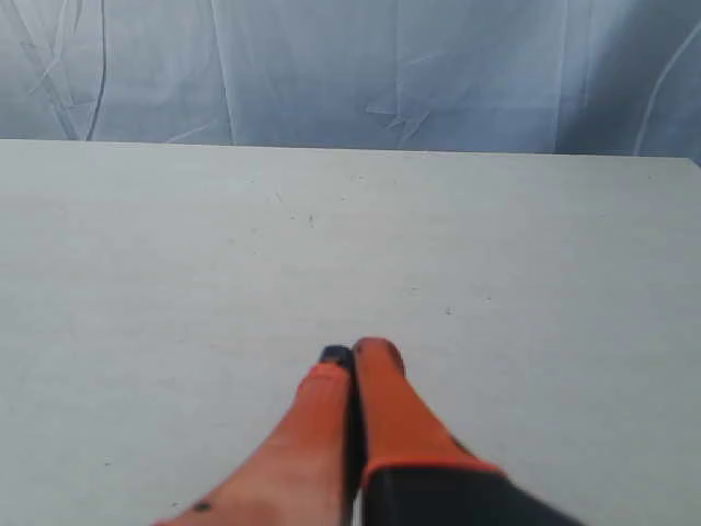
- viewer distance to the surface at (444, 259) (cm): 47.6
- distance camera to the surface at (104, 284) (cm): 44.6
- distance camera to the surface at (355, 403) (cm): 10.1
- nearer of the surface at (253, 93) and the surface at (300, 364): surface at (300, 364)
